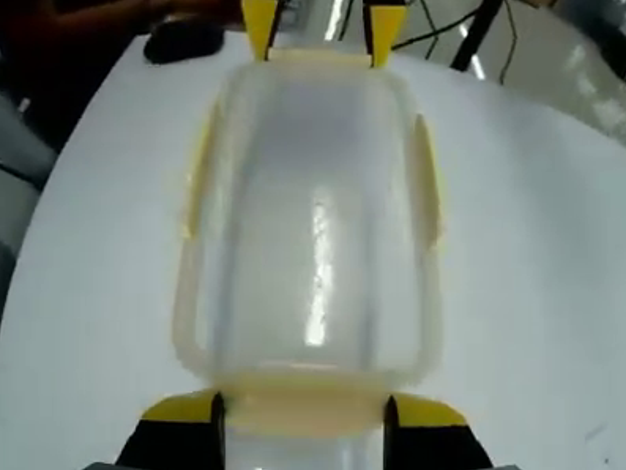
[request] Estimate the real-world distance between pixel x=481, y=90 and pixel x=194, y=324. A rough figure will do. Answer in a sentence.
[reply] The real-world distance between pixel x=481, y=90 and pixel x=194, y=324 is approximately 43 centimeters.
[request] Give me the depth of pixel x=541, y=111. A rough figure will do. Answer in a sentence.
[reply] Measured from the camera, pixel x=541, y=111 is 38 centimeters away.
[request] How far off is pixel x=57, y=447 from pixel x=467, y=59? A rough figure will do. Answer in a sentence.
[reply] As the crow flies, pixel x=467, y=59 to pixel x=57, y=447 is 83 centimeters.
